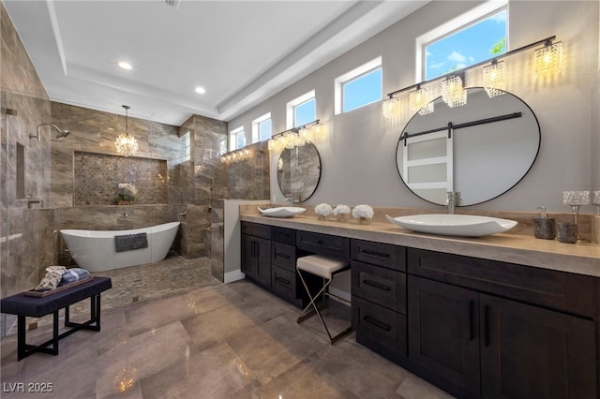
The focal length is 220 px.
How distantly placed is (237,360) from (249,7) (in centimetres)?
299

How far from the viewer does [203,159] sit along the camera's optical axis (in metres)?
4.56

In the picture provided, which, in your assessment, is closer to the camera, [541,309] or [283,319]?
[541,309]

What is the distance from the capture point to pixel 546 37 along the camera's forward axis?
141cm

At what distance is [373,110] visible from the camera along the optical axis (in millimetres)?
2283

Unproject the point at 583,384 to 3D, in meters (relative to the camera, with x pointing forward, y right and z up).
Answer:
(0.90, 1.16, -0.75)

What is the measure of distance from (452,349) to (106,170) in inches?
229

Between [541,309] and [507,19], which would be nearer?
[541,309]

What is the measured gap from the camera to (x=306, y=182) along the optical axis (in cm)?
304

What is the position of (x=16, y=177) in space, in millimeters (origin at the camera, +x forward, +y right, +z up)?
(2166, -2773, 215)

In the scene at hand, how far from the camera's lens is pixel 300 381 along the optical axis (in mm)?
1403

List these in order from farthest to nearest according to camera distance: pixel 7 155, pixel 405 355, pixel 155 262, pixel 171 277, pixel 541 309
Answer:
pixel 155 262 → pixel 171 277 → pixel 7 155 → pixel 405 355 → pixel 541 309

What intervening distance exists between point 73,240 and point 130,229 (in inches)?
29.5

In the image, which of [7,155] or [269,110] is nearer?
[7,155]

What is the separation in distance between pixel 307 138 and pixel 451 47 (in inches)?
65.9

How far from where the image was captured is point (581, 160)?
1309 millimetres

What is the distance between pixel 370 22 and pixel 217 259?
333 centimetres

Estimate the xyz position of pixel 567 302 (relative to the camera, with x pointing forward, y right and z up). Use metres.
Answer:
(0.93, 1.12, -0.43)

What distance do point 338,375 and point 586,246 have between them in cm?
152

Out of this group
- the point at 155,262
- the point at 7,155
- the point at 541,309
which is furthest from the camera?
the point at 155,262

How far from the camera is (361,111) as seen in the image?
7.84ft

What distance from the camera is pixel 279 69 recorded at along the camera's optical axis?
2881 millimetres

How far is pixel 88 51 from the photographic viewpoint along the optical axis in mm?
2652
